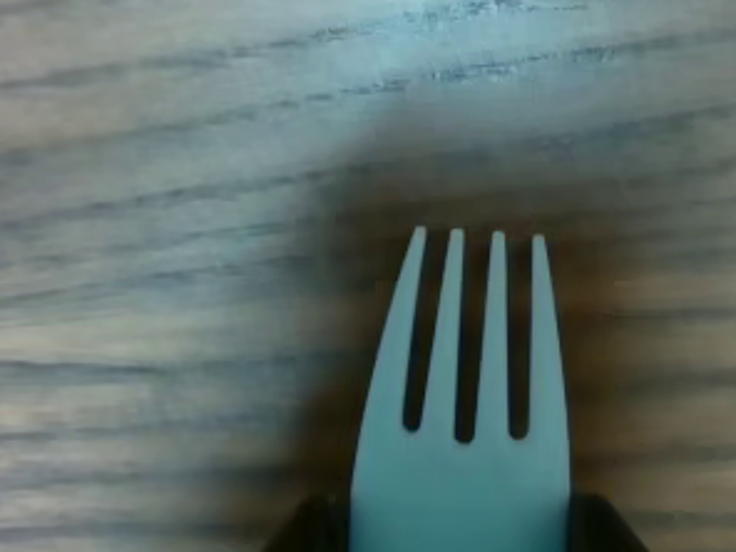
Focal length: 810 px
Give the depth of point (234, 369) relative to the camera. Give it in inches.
Approximately 4.1 inches.
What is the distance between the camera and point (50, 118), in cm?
Approximately 10.2 centimeters.
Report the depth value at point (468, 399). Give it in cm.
Approximately 9.6 centimeters.
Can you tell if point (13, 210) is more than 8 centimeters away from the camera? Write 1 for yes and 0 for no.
1
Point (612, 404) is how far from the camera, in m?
Approximately 0.099 meters.
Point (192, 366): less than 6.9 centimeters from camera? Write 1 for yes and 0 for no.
0
